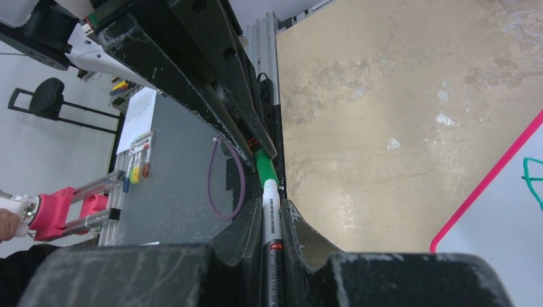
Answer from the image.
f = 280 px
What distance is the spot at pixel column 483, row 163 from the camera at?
Roughly 0.321m from the viewpoint.
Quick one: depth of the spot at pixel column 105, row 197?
The depth is 0.794m.
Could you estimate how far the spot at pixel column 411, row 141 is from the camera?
It's 0.377m away.
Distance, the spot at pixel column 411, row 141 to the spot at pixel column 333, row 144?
Estimated: 0.115m.
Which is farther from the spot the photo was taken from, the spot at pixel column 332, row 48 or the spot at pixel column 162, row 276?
The farther one is the spot at pixel column 332, row 48.
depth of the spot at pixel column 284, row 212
Looks like 0.117m.
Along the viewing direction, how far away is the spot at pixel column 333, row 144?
Looks like 0.445m.
